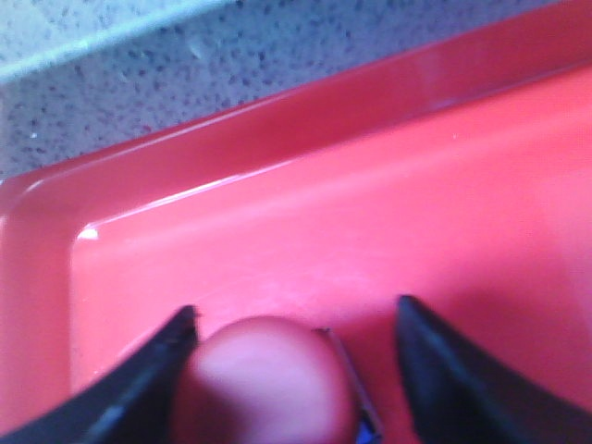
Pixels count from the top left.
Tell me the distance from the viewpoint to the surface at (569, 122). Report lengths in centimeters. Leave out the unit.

17

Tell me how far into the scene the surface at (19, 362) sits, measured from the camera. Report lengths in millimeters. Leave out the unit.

171

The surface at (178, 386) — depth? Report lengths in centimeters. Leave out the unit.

9

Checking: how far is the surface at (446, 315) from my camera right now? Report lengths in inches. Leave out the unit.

6

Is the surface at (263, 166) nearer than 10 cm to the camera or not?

No.

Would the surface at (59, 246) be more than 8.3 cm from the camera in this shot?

Yes.

